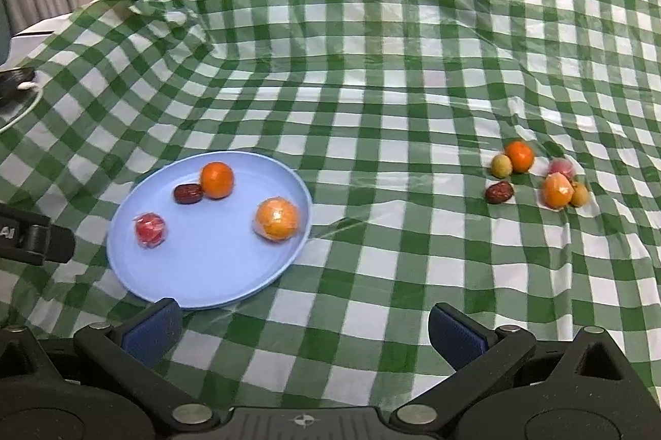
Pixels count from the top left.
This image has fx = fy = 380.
With respect to the picture, does the dark red date head down or up to reach the light blue plate at pixel 207,275?
(1) down
(2) up
=> (1)
For the wrapped orange fruit at pixel 277,218, the stationary target, which direction must the wrapped red fruit at pixel 151,230 be moved horizontally in the image?
(1) left
(2) right
=> (2)
left or right: which way should the dark red date move to be centred horizontally in the shot?
(1) left
(2) right
=> (2)
